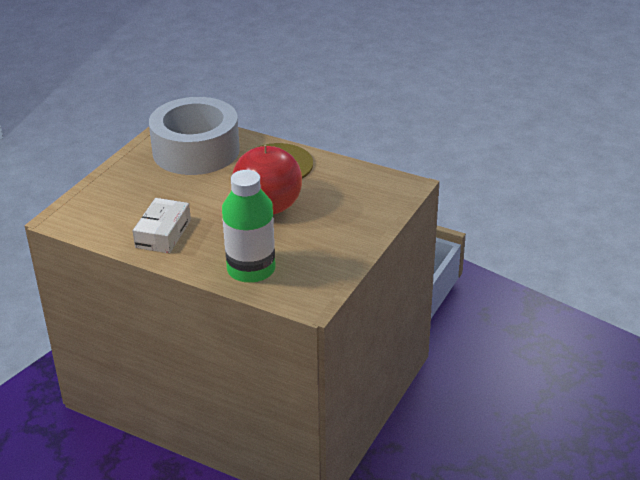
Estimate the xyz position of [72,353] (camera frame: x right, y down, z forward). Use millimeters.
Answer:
(-309, 142, 1350)

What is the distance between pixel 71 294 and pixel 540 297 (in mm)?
695

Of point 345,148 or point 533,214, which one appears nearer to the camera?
point 533,214

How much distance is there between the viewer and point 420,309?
139.9 centimetres

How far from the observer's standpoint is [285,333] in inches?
44.72

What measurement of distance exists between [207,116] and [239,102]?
8.344ft

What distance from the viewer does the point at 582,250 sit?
10.442 ft

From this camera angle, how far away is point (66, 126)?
379.1 cm

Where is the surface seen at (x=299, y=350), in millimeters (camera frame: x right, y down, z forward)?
(-22, 116, 1140)

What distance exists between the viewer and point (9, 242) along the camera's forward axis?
10.666 ft

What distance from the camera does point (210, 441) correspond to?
131.1 centimetres

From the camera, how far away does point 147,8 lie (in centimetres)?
455.9

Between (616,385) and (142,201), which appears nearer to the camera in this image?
(142,201)

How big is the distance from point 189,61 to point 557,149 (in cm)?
146.0

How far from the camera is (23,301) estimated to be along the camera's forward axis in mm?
3029

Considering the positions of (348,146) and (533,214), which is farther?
(348,146)

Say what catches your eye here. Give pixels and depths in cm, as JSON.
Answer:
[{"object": "bottle", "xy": [248, 229], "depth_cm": 112.6}]

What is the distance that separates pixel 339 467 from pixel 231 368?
0.613 ft
